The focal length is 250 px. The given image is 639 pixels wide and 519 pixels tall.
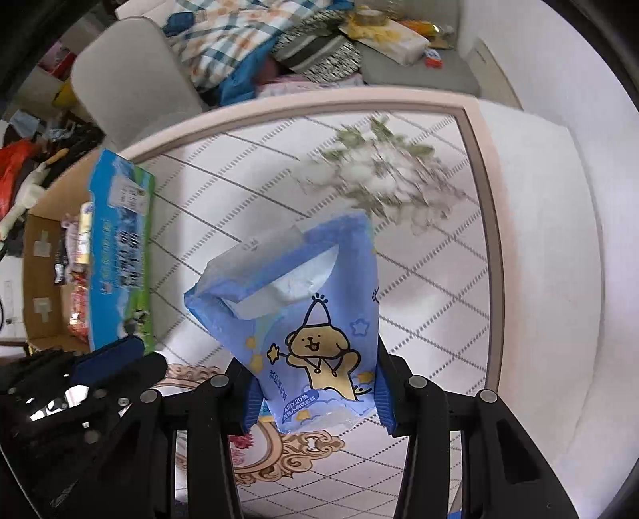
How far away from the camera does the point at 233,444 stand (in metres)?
0.28

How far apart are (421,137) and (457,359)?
0.29 meters

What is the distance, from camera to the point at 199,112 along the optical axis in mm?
603

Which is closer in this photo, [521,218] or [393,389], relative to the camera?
[393,389]

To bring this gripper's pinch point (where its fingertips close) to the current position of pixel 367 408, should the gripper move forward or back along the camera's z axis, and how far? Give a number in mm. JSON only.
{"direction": "back", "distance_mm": 37}

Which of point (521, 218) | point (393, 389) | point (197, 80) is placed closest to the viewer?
point (393, 389)

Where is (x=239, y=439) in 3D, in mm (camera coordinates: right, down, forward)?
(-110, 239, 278)

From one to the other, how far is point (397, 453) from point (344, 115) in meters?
0.46

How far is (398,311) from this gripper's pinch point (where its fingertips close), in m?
0.16

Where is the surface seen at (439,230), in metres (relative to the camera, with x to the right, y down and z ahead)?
(0.144, -0.048, 0.261)

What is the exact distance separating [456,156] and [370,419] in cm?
35.5

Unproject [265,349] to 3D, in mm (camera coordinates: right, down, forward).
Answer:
(-17, 26, 78)

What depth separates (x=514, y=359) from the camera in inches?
9.71

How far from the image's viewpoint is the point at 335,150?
275 millimetres

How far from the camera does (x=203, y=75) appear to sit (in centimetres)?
50.4

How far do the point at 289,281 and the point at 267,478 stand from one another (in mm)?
381

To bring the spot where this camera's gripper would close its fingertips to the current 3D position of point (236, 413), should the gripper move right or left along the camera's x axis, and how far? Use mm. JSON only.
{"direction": "left", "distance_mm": 25}

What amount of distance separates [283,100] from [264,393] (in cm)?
34.5

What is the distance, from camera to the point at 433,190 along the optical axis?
26.3 cm

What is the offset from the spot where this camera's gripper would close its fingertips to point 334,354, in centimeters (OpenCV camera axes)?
(0.5, -0.8, -4.8)

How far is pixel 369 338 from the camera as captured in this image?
0.08m

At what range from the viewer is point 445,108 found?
0.856 feet

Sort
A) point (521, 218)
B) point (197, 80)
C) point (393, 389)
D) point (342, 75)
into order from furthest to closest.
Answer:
point (342, 75), point (197, 80), point (521, 218), point (393, 389)

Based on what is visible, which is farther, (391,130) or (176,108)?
(176,108)

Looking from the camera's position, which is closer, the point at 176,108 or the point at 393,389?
the point at 393,389

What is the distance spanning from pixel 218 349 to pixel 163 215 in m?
0.20

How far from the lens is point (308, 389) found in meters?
0.09
